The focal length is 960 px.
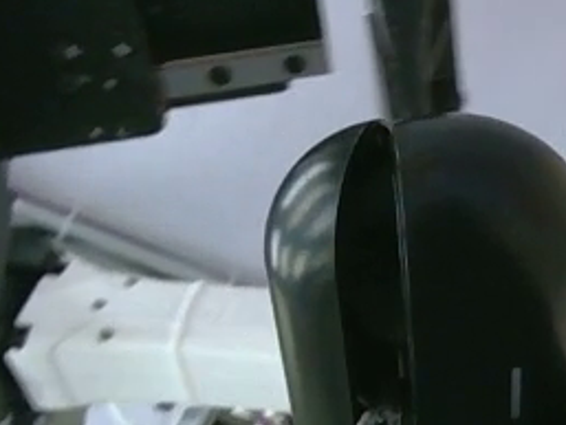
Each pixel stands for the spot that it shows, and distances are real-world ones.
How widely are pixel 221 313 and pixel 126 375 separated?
2.18 inches

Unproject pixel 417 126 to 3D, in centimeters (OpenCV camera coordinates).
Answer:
(1.6, -1.0, 11.5)

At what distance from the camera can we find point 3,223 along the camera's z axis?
238mm

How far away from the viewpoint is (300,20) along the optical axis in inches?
10.31

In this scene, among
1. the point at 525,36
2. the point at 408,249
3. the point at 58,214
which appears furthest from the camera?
the point at 58,214

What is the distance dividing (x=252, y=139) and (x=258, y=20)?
533 mm

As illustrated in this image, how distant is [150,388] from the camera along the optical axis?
1.662 ft

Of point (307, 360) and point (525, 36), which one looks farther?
point (525, 36)

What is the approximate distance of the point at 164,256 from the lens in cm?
85.9

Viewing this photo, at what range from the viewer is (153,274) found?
84.6cm

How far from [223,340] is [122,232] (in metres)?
0.398

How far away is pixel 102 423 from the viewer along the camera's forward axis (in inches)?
139.48

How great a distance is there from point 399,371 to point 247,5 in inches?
6.08

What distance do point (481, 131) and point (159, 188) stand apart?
2.404 ft

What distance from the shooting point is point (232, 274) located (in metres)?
0.876

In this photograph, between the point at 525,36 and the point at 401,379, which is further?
the point at 525,36

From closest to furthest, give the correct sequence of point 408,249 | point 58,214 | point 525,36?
point 408,249, point 525,36, point 58,214

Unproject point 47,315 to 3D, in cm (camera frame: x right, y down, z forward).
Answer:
(-11.3, 5.3, 51.9)

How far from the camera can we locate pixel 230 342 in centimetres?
48.6

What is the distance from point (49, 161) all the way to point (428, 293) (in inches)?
29.70

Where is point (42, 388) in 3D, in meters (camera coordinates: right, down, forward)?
(-0.117, 0.090, 0.523)

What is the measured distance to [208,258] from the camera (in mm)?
871

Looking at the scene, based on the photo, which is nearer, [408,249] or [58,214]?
[408,249]
